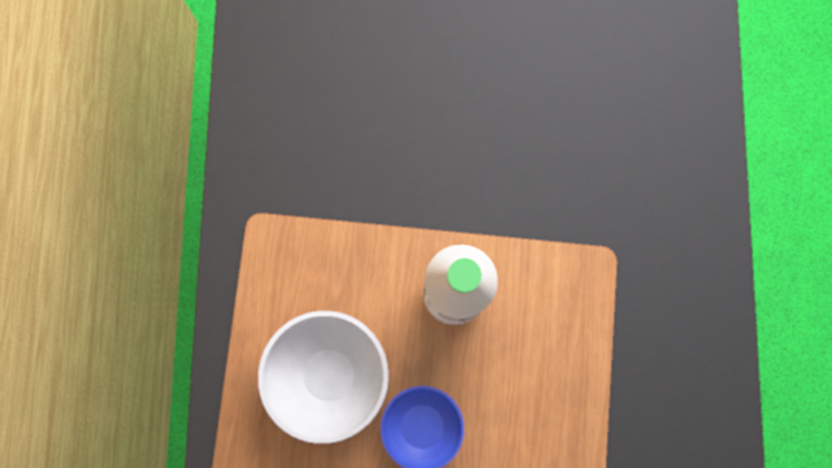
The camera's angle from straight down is 10°.
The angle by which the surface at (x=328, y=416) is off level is 36°.
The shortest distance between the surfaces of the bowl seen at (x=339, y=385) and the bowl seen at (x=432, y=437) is 1.0 cm.
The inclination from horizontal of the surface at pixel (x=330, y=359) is 0°.
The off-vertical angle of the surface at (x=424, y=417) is 90°.
